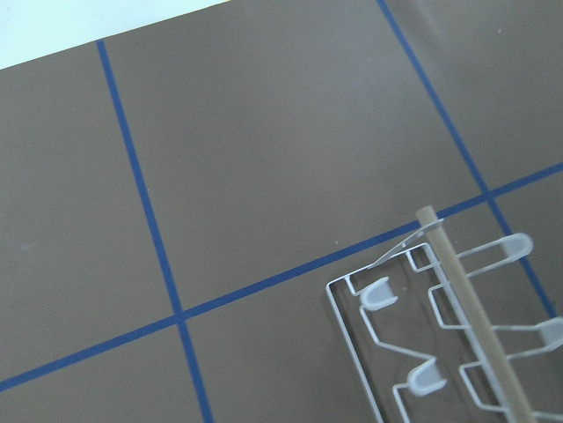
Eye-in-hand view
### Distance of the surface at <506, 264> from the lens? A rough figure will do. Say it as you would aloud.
four hundred ninety millimetres

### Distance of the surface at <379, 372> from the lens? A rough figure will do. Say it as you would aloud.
four hundred forty-nine millimetres

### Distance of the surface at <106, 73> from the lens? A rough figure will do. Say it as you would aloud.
five hundred fifty-six millimetres

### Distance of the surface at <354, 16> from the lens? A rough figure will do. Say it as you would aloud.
five hundred ninety-four millimetres

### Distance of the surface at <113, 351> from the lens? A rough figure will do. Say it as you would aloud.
four hundred fifty millimetres

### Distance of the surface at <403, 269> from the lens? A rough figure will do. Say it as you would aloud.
four hundred eighty-four millimetres

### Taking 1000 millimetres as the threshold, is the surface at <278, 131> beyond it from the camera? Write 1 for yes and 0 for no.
0

